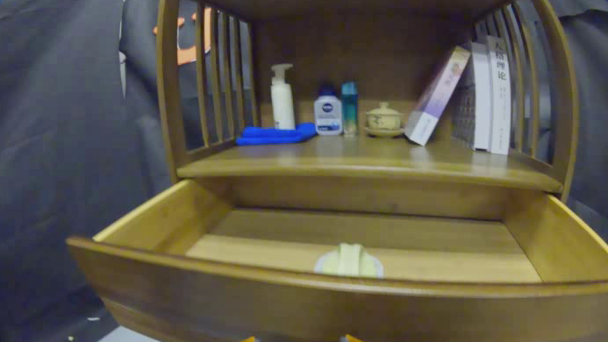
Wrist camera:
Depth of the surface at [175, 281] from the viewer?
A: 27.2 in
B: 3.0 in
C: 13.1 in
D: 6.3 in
D
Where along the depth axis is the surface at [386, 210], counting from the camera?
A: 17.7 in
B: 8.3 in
A
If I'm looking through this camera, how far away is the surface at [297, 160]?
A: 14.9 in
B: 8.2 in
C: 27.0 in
A
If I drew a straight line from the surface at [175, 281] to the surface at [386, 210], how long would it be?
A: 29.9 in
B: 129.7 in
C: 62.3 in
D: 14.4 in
D
